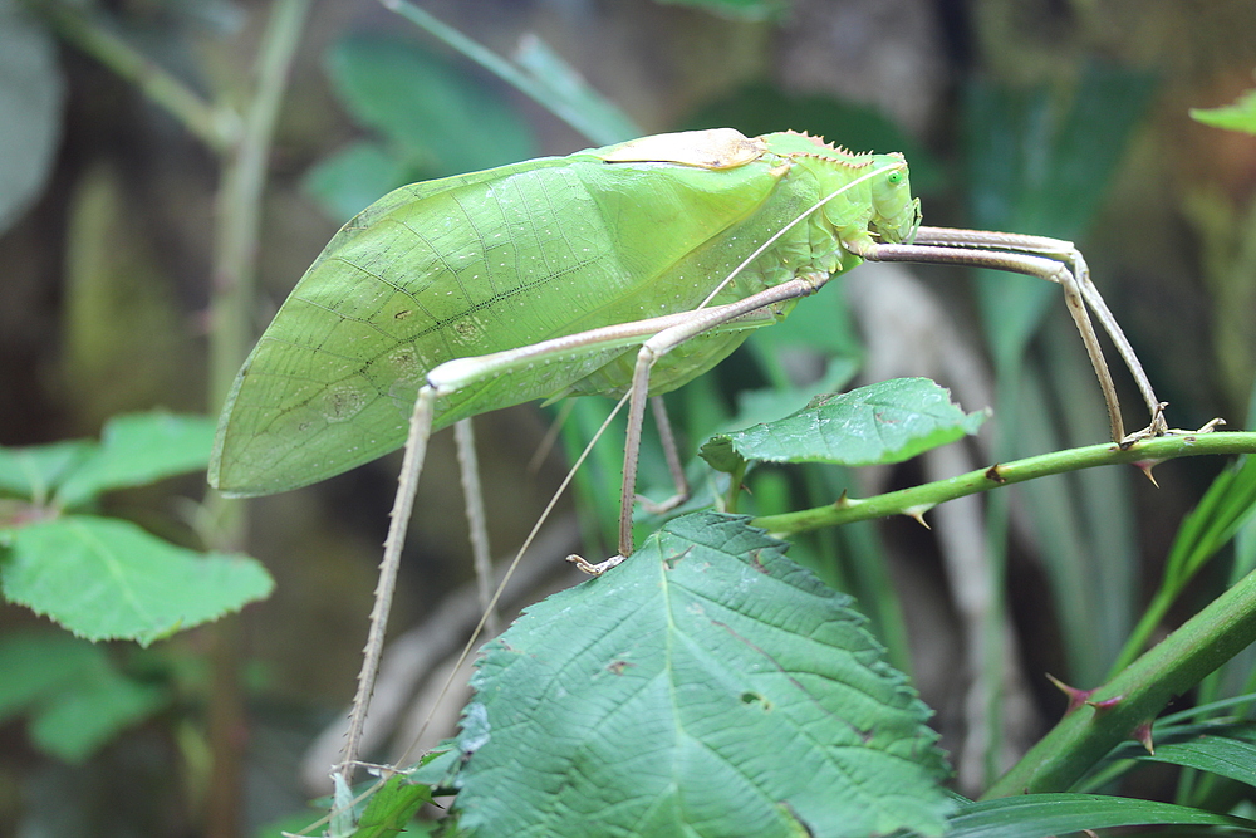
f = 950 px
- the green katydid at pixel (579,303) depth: 13.1 cm.
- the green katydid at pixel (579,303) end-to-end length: 11.5 cm.
